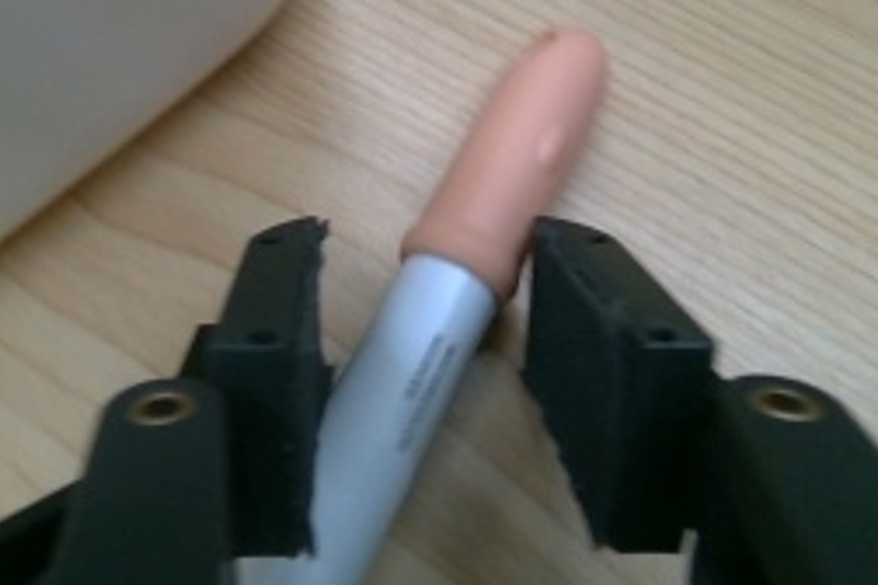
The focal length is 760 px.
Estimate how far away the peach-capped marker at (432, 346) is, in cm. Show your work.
Actual span ≈ 1.3 cm
Edge pixels: (373, 317), (464, 362)
Span in pixels = sqrt((464 - 373)^2 + (362 - 317)^2) = 102 px
Distance = focal length * actual span / span in pixels = 760 * 1.3 / 102 = 9.7 cm
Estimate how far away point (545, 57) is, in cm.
10.2
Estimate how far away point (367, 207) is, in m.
0.122
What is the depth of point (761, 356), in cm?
11.1
